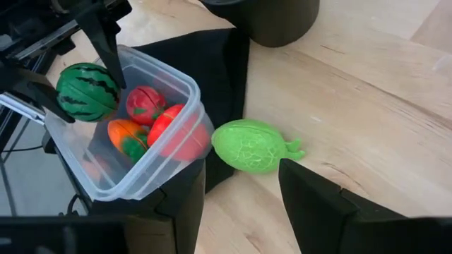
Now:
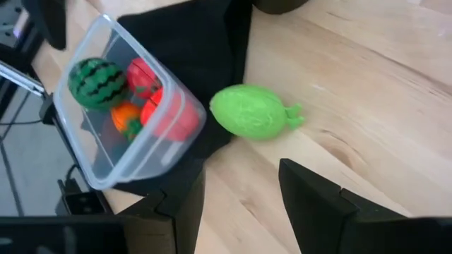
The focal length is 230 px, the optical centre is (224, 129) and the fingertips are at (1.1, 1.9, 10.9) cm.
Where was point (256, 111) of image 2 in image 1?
[256, 146]
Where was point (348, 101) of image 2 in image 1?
[347, 134]
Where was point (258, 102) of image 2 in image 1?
[258, 137]
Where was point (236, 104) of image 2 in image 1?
[236, 139]
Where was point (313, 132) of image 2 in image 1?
[315, 165]
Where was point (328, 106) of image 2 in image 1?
[327, 138]
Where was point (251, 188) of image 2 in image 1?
[254, 221]
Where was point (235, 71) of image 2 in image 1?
[234, 108]
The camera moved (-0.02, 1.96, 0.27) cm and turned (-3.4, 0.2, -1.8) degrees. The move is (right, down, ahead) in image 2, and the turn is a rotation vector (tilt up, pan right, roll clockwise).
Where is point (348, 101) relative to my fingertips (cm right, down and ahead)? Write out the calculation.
Match in image 1: (347, 134)
Lens distortion: small
Corrected for the turn = (347, 134) rotated by (3.4, -0.2, 1.8) degrees = (346, 124)
Parallax in y = 124 - 101 = 23 px
Pixels from centre = 124 - 129 = -5 px
Depth = (focal length · move down - pixels from centre · move ahead) / parallax = (230 · 1.96 - (-5) · 0.27) / 23 = (450.8 - (-1.35)) / 23 = 452.15 / 23 = 19.7 cm
Right of the camera = (x - centre x) · depth / focal length = (348 - 224) · 19.7 / 230 = 10.6 cm
Down from the camera = (y - centre y) · depth / focal length = (101 - 129) · 19.7 / 230 = -2.4 cm
Offset = (right, down, depth) - fingertips = (10.6, -2.4, 19.7) - (1.1, 1.9, 10.9) = (9.5, -4.3, 8.8) cm
Between the fingers? no
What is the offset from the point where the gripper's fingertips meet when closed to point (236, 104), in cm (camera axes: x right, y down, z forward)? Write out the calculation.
Match in image 1: (236, 139)
Lens distortion: small
Corrected for the turn = (236, 139) rotated by (3.4, -0.2, 1.8) degrees = (235, 126)
Parallax in y = 126 - 104 = 22 px
Pixels from centre = 126 - 129 = -3 px
Depth = (focal length · move down - pixels from centre · move ahead) / parallax = (230 · 1.96 - (-3) · 0.27) / 22 = (450.8 - (-0.81)) / 22 = 451.61 / 22 = 20.5 cm
Right of the camera = (x - centre x) · depth / focal length = (236 - 224) · 20.5 / 230 = 1.1 cm
Down from the camera = (y - centre y) · depth / focal length = (104 - 129) · 20.5 / 230 = -2.2 cm
Offset = (right, down, depth) - fingertips = (1.1, -2.2, 20.5) - (1.1, 1.9, 10.9) = (0.0, -4.1, 9.6) cm
Between the fingers? no
